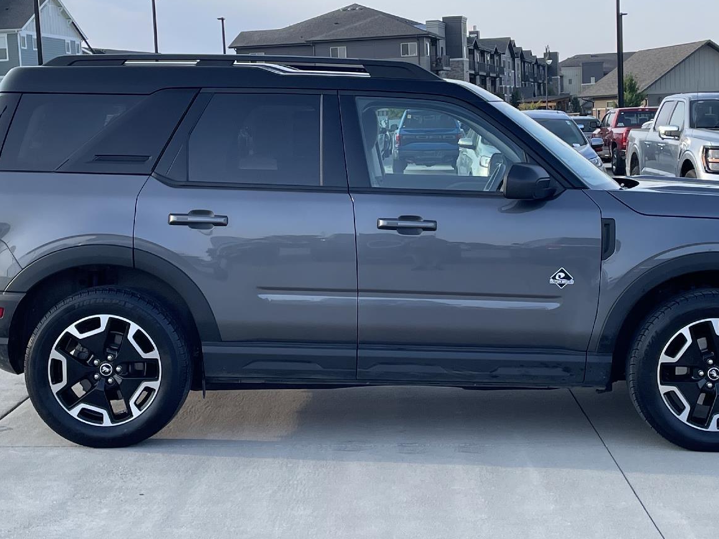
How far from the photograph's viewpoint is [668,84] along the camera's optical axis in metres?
67.2

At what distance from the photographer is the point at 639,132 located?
18.0 m

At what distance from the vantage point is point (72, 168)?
5.34m

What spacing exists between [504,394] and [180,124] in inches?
101

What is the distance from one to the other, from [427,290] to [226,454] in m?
1.32

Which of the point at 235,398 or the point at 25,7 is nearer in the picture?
the point at 235,398

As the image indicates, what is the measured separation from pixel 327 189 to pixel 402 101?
62cm

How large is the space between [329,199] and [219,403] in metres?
1.73

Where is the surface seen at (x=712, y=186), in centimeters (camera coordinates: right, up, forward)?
(194, 46, 553)

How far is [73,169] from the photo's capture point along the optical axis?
5336 mm

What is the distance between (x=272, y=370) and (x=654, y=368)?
6.27 feet

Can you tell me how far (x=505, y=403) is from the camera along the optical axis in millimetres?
6094

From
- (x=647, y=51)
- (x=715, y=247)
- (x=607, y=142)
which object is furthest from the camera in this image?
(x=647, y=51)

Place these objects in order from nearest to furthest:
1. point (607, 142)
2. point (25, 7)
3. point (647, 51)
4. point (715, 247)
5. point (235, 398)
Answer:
point (715, 247)
point (235, 398)
point (607, 142)
point (25, 7)
point (647, 51)

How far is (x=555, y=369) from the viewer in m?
5.08

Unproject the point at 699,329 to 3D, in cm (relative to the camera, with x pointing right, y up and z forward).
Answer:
(169, -30, 503)

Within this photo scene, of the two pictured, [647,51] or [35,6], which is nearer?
[35,6]

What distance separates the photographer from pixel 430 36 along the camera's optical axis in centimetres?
7134

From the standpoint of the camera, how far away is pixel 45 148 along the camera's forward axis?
5371 mm

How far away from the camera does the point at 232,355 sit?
5.24 m

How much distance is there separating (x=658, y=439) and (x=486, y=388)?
3.18ft

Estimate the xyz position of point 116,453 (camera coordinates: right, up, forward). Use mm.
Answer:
(-1234, -935, 5303)
